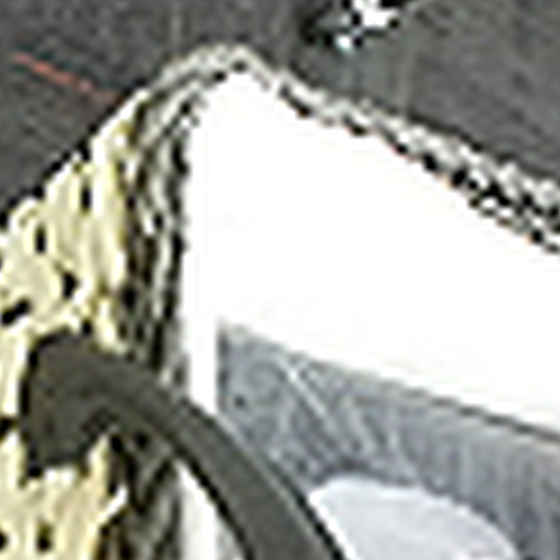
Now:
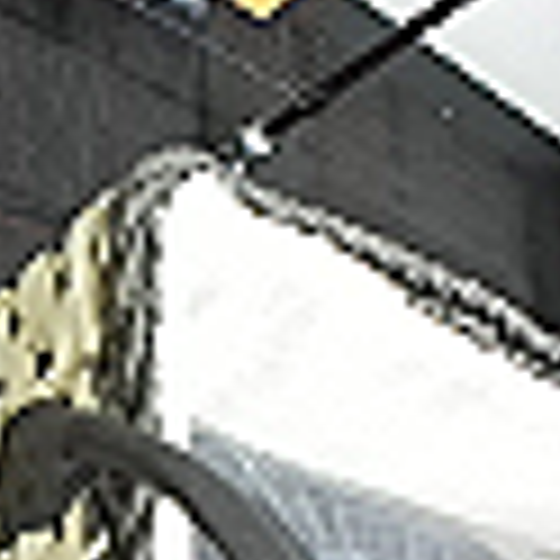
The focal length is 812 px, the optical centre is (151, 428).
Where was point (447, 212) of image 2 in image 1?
out of view
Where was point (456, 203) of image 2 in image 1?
out of view
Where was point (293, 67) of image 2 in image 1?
out of view
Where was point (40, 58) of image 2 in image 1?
out of view
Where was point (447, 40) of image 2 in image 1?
out of view
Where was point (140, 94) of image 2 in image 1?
out of view
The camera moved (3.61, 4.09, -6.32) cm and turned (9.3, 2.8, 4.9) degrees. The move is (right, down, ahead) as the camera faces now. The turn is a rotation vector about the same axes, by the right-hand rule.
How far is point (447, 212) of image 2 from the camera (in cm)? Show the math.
Same point in image 1: out of view, so can't triangulate
Estimated depth ≈ 161.3 cm
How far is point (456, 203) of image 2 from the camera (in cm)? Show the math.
Same point in image 1: out of view, so can't triangulate
Estimated depth ≈ 164.2 cm
